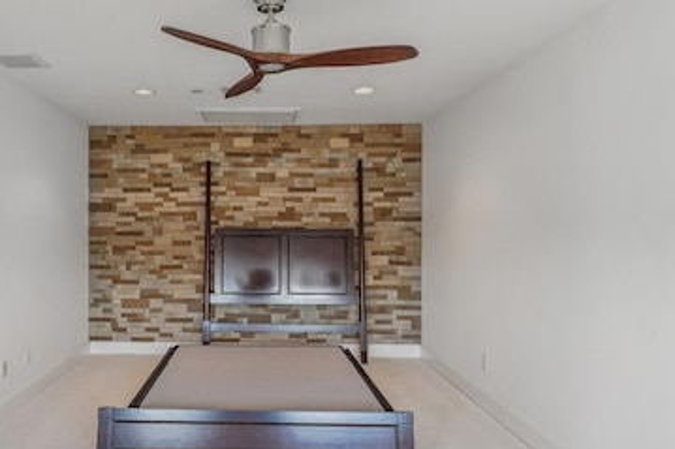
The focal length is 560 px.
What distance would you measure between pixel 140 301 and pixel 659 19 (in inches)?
189

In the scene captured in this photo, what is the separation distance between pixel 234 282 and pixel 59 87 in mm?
2424

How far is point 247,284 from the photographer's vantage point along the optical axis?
17.7ft

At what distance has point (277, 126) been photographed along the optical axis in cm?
567

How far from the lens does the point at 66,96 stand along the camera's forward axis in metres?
4.22

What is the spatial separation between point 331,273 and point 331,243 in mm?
296

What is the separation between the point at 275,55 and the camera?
2.45 meters

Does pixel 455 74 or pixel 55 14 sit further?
pixel 455 74

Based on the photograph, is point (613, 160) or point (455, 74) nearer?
point (613, 160)

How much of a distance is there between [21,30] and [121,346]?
12.0ft

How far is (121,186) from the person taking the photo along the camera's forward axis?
18.1 ft

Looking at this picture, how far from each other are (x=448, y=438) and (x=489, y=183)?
1.84m

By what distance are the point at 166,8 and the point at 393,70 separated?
178cm

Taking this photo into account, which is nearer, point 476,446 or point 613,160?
point 613,160

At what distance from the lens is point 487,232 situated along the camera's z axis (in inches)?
174

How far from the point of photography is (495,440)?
3744 mm

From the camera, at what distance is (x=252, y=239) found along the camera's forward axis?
17.9ft

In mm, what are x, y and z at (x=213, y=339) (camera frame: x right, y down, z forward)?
(-1308, 1193, 5661)

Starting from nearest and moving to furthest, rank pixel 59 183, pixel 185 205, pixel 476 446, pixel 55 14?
pixel 55 14
pixel 476 446
pixel 59 183
pixel 185 205

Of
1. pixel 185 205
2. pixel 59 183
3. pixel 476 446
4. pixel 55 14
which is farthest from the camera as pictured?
pixel 185 205

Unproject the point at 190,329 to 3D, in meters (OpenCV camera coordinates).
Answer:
(-1.55, 1.10, 5.66)

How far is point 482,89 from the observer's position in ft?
14.7

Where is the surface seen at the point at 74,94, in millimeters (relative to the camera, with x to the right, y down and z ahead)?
(-2109, -1042, 4160)
